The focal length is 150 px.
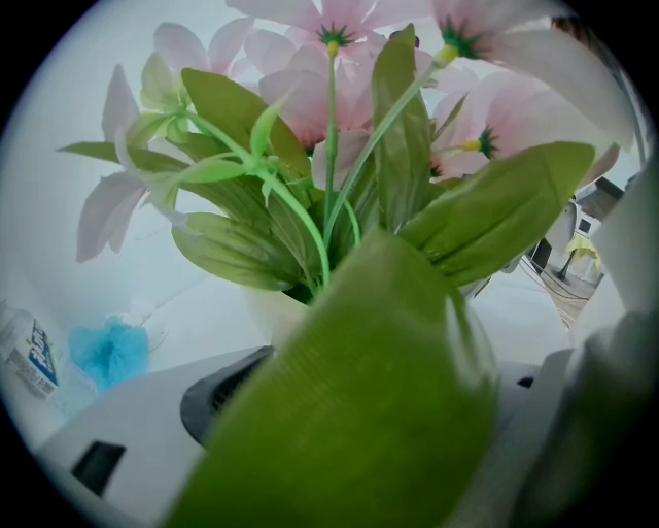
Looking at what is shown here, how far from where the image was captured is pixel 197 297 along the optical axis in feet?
0.75

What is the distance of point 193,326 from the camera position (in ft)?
0.59
